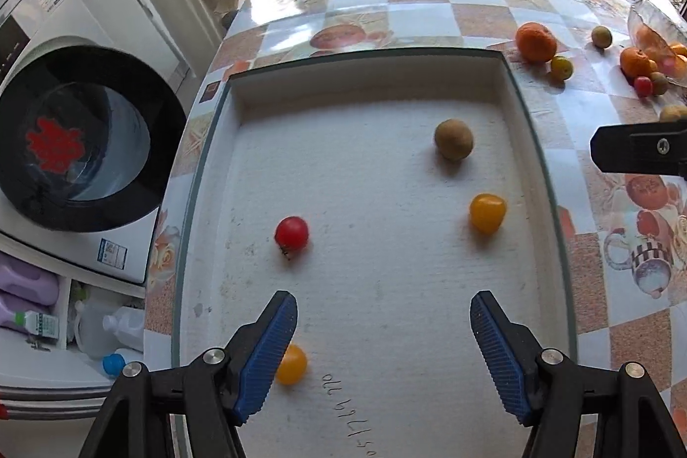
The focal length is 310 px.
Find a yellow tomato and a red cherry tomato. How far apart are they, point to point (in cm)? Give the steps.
Yellow tomato: pixel (488, 209), depth ≈ 15.8 cm
Red cherry tomato: pixel (291, 235), depth ≈ 16.2 cm
Gap across the image ≈ 10.9 cm
Depth gap = 16.2 − 15.8 = 0.4 cm
Straight-line distance = √(gap across the image² + depth gap²) = √(10.9² + 0.4²) = 10.9 cm
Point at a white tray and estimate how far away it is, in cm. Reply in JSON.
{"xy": [329, 142], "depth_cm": 20.2}
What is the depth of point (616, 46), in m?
0.233
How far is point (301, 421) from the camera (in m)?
0.139
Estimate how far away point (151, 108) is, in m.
0.394
